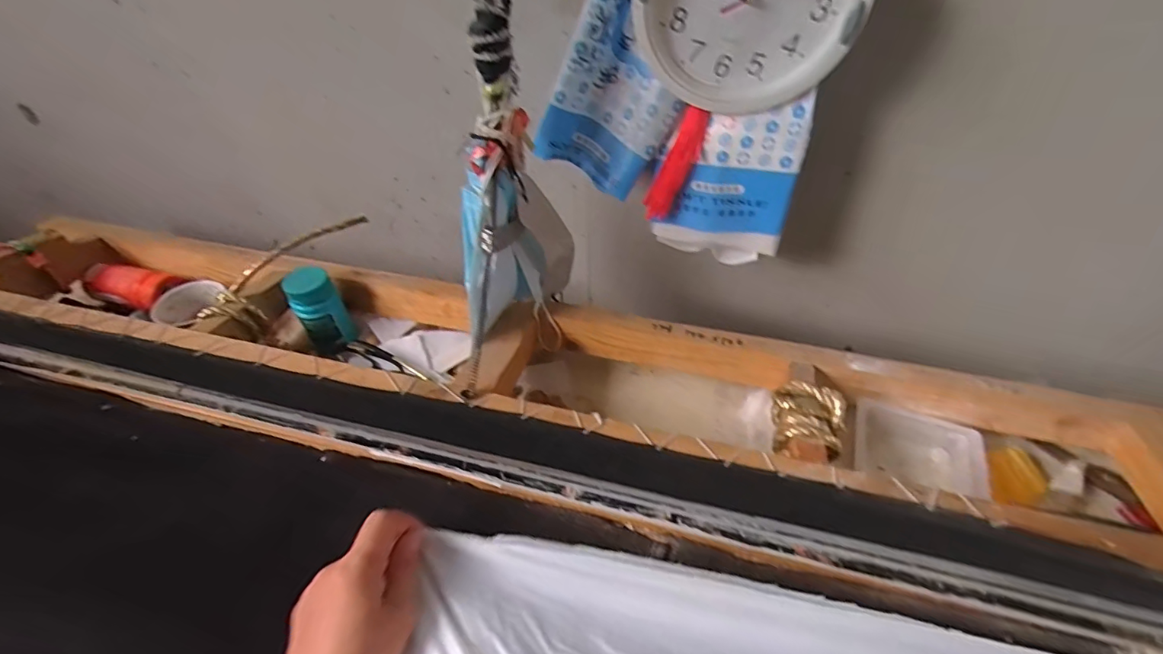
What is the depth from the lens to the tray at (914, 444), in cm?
45.3
